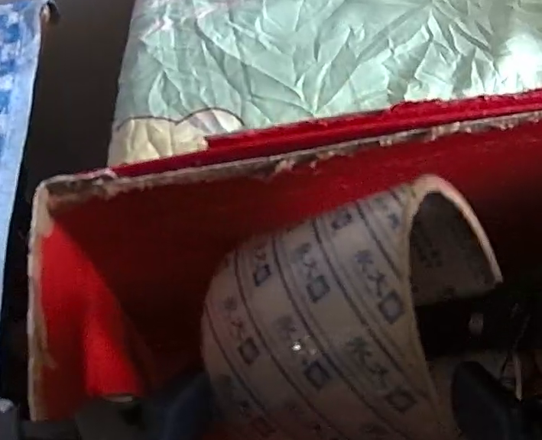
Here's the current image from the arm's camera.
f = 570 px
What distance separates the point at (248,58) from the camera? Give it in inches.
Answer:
About 14.5 inches.
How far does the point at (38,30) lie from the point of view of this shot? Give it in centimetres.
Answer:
About 42.2 centimetres.
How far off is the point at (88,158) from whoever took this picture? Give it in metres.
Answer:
About 0.731 metres.
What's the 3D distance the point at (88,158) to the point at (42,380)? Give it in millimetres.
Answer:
About 648 millimetres.
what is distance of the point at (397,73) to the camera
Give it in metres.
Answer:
About 0.352 metres.
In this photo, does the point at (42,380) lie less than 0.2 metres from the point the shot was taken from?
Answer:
Yes.
